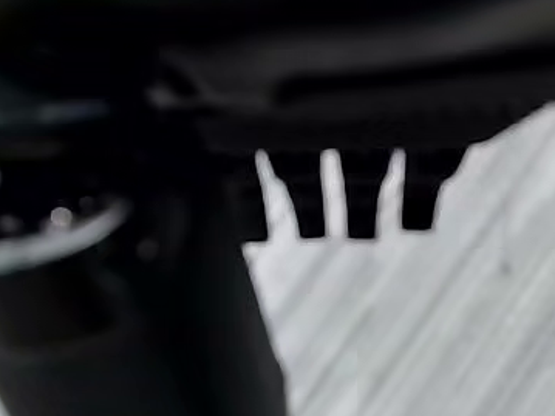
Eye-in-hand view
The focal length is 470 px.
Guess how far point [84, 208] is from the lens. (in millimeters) 62 millimeters, roughly.
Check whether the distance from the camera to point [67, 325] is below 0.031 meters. No.
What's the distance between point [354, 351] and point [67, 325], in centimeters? About 69.3 centimeters.
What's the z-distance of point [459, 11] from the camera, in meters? 0.048 meters, roughly.
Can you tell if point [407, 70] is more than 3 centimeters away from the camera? Yes.
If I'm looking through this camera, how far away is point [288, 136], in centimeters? Roughly 7.1 centimeters.
